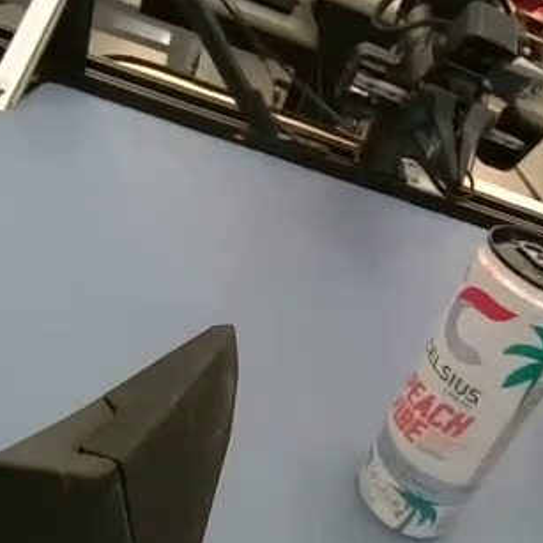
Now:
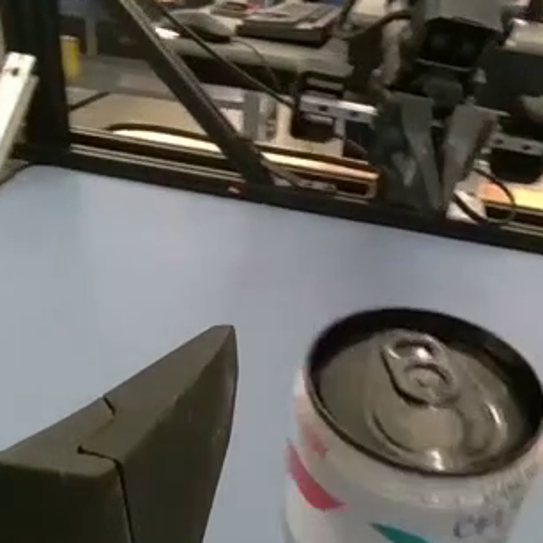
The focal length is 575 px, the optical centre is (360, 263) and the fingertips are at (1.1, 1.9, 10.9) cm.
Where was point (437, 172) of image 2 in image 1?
[456, 151]
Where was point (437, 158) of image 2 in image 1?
[456, 140]
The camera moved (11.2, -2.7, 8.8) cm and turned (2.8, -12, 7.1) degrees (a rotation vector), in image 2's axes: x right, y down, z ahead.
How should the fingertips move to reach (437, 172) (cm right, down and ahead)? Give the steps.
Same point in image 1: (456, 151)
Lens distortion: small
With the camera's turn undone = (456, 151) rotated by (-2.8, 12, -7.1) degrees = (570, 155)
Disparity in x = 570 − 437 = 133 px
Pixels from centre = 570 − 360 = 210 px
Depth = (focal length × move right − pixels from centre × move ahead) / disparity = (575 × 11.2 − 210 × 8.8) / 133 = (6440 − 1848) / 133 = 4592 / 133 = 34.5 cm
Right of the camera = (x − centre x) × depth / focal length = (437 − 360) × 34.5 / 575 = 4.6 cm
Down from the camera = (y − centre y) × depth / focal length = (172 − 263) × 34.5 / 575 = -5.5 cm
Offset = (right, down, depth) − fingertips = (4.6, -5.5, 34.5) − (1.1, 1.9, 10.9) = (3.5, -7.4, 23.6) cm
If I closed now, would that point be between the fingertips? no
